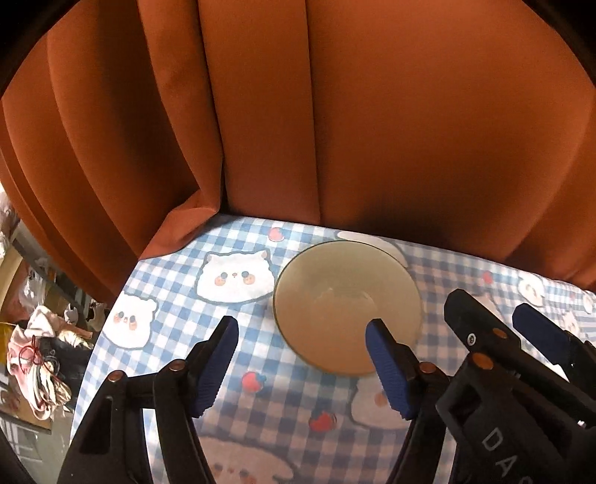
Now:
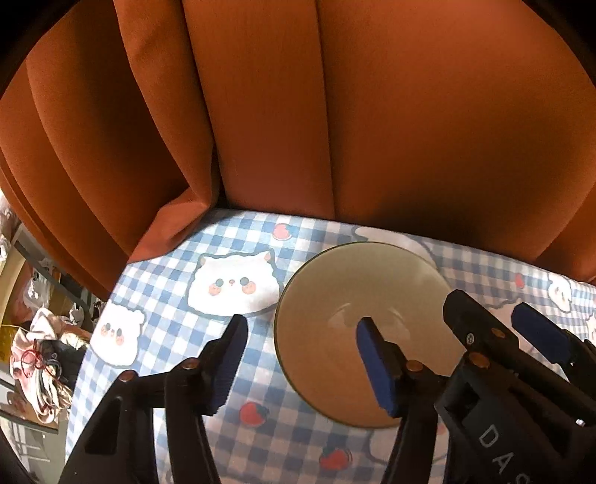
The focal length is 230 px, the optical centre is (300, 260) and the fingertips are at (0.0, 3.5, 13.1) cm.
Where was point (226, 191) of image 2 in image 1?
[228, 199]
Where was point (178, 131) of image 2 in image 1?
[196, 147]
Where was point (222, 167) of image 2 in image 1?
[227, 178]
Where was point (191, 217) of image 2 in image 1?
[200, 220]
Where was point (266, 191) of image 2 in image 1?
[263, 200]
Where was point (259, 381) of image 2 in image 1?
[257, 354]
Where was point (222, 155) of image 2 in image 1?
[229, 169]
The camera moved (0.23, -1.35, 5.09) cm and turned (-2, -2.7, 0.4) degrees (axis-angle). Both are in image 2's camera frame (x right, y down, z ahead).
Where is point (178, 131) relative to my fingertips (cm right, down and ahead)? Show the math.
Same point in image 1: (196, 147)
Lens distortion: too large to triangulate
Depth ~ 14.2 cm
Right of the camera ~ -9.7 cm
Down from the camera ~ -10.3 cm
Offset = (right, down, depth) - fingertips = (-9.7, -10.3, 14.2) - (0.0, 3.5, 13.1) = (-9.7, -13.8, 1.1) cm
Would the fingertips close on that exact spot? no
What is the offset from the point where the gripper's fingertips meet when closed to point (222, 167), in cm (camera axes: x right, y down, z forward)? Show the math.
Same point in image 1: (227, 178)
Lens distortion: too large to triangulate
Depth ~ 20.7 cm
Right of the camera ~ -7.9 cm
Down from the camera ~ -9.3 cm
Offset = (right, down, depth) - fingertips = (-7.9, -9.3, 20.7) - (0.0, 3.5, 13.1) = (-7.9, -12.8, 7.6) cm
Would the fingertips close on that exact spot? no
